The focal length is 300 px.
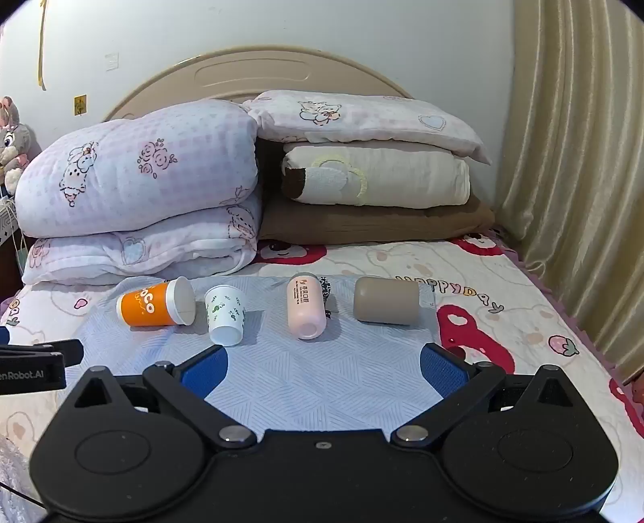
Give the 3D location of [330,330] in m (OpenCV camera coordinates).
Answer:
(0.014, 0.083, 0.490)

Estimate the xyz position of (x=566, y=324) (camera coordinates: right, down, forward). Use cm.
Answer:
(55.5, 10.0, 50.8)

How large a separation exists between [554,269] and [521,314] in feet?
1.74

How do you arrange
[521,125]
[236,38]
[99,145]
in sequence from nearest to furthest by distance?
[99,145]
[236,38]
[521,125]

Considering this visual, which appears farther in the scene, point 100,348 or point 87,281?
point 87,281

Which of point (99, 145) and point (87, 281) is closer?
point (99, 145)

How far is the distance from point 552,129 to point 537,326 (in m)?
0.80

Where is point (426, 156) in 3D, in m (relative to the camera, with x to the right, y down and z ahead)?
(0.256, -0.304, 0.664)

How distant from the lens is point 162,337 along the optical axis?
0.45 meters

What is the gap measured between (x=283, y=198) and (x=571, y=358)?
0.75 meters

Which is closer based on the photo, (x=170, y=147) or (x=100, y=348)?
(x=100, y=348)

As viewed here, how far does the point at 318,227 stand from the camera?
0.71 m

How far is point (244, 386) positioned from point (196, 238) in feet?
1.06

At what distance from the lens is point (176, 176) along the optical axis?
1.598 ft

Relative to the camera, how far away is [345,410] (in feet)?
1.20

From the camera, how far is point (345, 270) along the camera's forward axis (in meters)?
0.67

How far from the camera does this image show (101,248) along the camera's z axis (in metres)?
0.54

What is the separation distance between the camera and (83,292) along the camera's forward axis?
554mm

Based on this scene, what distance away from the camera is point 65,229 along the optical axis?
0.48 meters

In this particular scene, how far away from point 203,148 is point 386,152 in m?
0.41

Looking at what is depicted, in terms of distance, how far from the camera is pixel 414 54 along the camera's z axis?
855 mm

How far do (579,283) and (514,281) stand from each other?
0.33 metres

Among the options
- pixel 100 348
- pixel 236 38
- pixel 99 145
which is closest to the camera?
pixel 100 348
